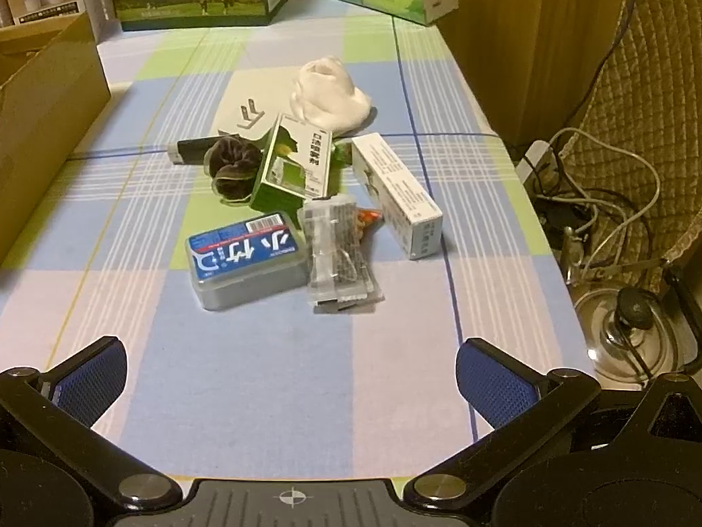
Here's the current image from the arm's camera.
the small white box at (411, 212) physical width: 4.0 cm
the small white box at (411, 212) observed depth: 37.3 cm
